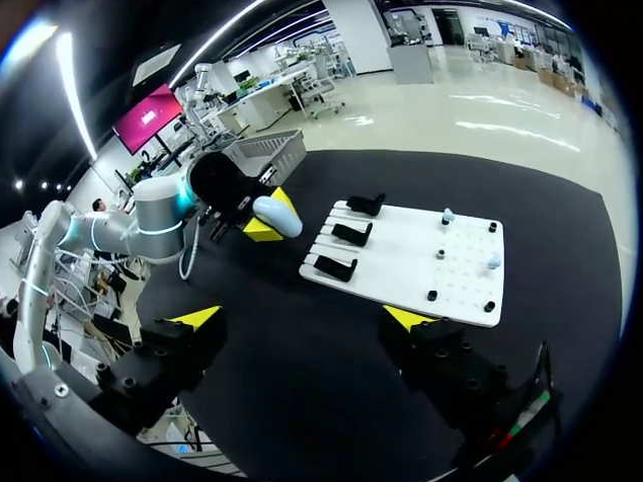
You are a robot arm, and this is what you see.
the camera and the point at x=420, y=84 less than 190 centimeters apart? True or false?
false
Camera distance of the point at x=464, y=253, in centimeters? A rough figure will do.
about 25 centimeters
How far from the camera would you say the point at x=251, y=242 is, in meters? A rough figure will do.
about 0.42 meters
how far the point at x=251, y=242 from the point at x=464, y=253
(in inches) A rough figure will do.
about 15 inches
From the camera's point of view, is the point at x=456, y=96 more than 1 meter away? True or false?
true
